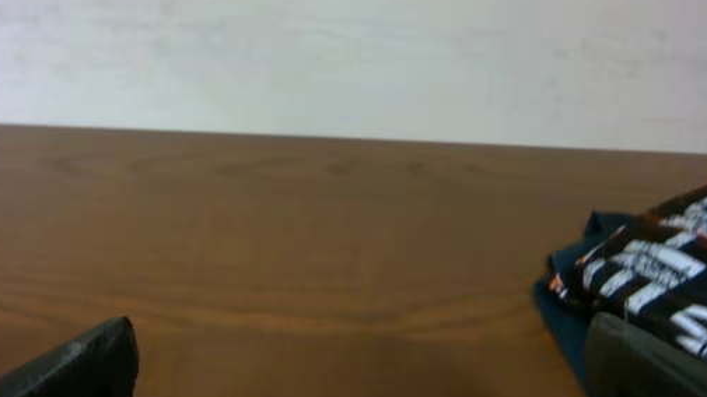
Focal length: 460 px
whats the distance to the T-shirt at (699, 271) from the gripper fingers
25.0 cm
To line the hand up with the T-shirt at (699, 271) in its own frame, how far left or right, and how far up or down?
right by 19.2 cm, down by 7.8 cm
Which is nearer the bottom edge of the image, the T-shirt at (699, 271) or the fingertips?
the fingertips
